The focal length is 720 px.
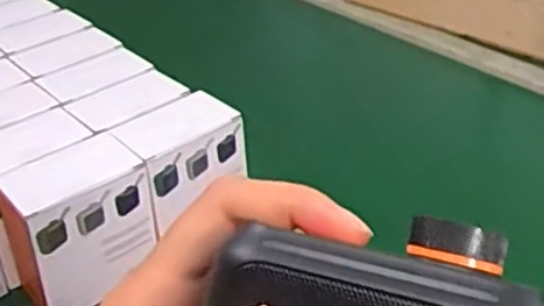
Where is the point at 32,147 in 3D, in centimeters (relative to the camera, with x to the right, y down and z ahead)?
(-19.5, -0.6, 60.4)

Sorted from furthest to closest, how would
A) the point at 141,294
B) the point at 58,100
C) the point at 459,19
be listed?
the point at 459,19
the point at 58,100
the point at 141,294

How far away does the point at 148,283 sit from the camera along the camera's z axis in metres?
0.203

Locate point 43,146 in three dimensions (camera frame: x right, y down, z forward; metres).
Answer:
(-0.186, -0.007, 0.606)

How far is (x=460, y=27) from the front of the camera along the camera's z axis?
3.370ft

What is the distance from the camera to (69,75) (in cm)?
70.1

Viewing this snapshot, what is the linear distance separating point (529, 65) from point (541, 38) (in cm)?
8.4

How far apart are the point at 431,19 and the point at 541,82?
0.687ft

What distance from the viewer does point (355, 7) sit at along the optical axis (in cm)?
113.7

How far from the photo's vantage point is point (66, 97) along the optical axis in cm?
67.2

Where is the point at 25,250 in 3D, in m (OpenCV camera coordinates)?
(-0.199, 0.078, 0.605)

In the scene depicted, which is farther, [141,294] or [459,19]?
[459,19]

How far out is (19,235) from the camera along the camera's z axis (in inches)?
23.55

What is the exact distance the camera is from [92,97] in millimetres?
665

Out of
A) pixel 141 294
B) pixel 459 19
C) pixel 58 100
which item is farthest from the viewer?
pixel 459 19

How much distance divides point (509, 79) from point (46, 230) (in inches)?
24.52

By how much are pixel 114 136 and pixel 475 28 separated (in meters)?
0.618

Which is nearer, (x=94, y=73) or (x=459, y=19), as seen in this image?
(x=94, y=73)

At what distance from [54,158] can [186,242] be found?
1.376 ft

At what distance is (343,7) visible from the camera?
1149 millimetres

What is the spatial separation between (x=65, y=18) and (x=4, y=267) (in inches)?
12.76

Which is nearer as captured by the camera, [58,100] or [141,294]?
[141,294]

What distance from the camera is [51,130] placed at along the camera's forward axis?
24.47 inches
